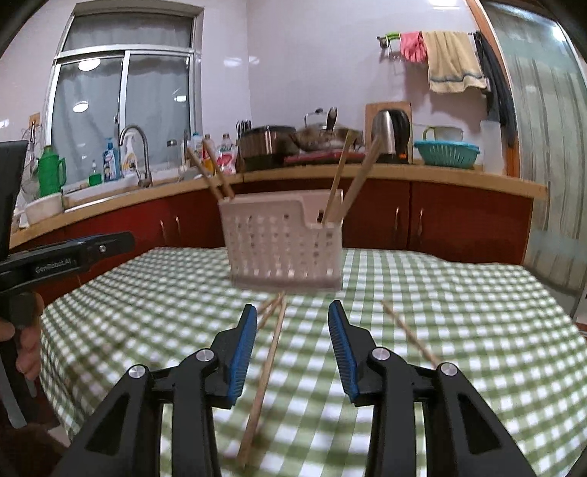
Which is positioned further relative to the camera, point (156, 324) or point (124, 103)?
point (124, 103)

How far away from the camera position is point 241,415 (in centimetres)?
15.2

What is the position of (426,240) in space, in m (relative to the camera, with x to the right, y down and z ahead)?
(0.379, 0.000, 0.596)

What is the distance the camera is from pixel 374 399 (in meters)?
0.063

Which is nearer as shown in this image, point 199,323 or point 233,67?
point 199,323

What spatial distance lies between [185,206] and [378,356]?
0.901m

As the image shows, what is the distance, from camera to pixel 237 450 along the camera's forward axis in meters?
0.118

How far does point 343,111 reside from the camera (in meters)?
1.198

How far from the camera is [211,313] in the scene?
1.020 ft

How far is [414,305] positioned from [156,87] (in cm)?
190.4

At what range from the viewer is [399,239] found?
65.0 centimetres

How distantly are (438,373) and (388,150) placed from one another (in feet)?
2.834

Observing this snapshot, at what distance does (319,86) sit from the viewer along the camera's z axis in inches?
48.82

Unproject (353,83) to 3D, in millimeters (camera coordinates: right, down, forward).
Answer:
(340, -889, 1102)

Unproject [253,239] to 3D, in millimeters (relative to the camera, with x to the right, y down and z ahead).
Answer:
(-60, 1, 347)

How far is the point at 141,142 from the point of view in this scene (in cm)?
113.9

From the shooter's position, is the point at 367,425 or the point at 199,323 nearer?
the point at 367,425

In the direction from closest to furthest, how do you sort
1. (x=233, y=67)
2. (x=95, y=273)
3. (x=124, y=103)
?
(x=95, y=273)
(x=124, y=103)
(x=233, y=67)

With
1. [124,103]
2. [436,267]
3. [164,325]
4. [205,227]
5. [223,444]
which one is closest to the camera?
[223,444]

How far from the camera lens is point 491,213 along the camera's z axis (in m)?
0.447

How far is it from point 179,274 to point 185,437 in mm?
462

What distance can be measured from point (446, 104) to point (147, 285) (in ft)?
4.411

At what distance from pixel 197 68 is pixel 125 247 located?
177.4 cm
